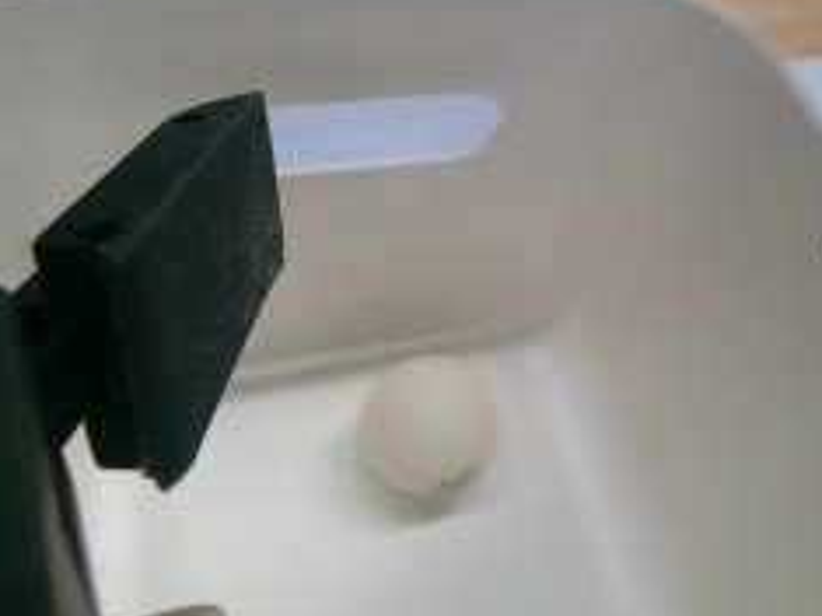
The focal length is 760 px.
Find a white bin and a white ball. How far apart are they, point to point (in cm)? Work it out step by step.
White bin: at (557, 204), depth ≈ 23.1 cm
White ball: at (431, 407), depth ≈ 24.9 cm
Difference in the image plane ≈ 7.8 cm
Depth difference = 24.9 − 23.1 = 1.8 cm
Straight-line distance = √(difference in the image plane² + depth difference²) = √(7.8² + 1.8²) = 8.0 cm
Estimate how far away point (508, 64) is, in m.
0.185
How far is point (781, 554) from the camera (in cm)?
18.7
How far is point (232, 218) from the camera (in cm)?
9.1
